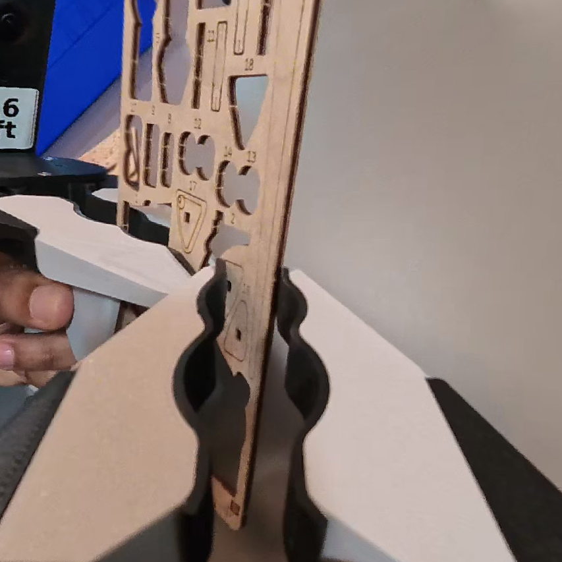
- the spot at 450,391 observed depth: 92 millimeters
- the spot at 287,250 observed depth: 254 millimeters
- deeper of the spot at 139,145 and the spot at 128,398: The spot at 139,145
